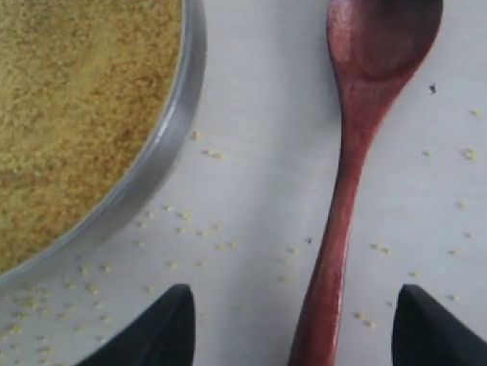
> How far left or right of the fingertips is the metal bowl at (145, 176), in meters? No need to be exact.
left 0.04 meters
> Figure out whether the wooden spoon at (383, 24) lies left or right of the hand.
right
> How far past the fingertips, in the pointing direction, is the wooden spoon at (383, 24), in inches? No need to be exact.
approximately 3 inches
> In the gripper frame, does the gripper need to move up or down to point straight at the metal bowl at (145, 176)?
up
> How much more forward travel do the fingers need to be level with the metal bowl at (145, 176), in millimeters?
approximately 6 millimeters
